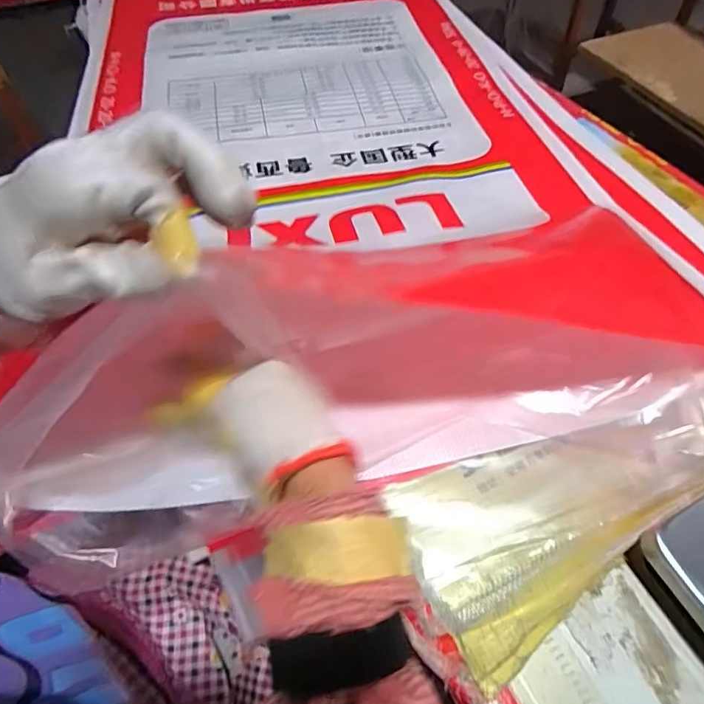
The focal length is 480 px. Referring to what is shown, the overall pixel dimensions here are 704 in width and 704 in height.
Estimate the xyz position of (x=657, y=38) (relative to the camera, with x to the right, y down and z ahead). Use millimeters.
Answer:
(1040, -1064, 1587)

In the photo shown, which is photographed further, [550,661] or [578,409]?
[578,409]

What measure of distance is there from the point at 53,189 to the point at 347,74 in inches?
23.44

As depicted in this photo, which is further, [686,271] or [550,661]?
[686,271]

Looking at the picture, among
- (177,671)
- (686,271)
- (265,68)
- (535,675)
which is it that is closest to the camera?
(535,675)

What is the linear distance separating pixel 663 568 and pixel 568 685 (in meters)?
0.093

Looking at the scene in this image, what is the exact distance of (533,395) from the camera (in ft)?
1.190

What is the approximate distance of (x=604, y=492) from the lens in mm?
326

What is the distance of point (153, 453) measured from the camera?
0.335 m

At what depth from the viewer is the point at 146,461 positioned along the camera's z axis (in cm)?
33.0

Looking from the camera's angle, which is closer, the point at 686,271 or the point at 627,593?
the point at 627,593

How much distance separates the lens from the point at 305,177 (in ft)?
1.798

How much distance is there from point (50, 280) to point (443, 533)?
0.884 ft

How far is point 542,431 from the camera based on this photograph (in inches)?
13.92

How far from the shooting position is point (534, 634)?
29.7 centimetres

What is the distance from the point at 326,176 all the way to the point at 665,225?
0.368 metres

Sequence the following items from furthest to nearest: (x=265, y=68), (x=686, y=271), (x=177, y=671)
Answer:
(x=265, y=68) > (x=686, y=271) > (x=177, y=671)

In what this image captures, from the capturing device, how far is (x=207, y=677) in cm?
35.0

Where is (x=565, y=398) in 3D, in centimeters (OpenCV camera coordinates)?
(16.3, 3.6, 35.6)

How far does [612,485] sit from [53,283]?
35.1cm

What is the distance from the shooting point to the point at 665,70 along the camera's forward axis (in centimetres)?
153.4

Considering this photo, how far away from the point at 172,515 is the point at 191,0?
2.810 ft

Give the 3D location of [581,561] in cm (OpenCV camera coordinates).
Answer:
(15.1, 13.7, 30.7)
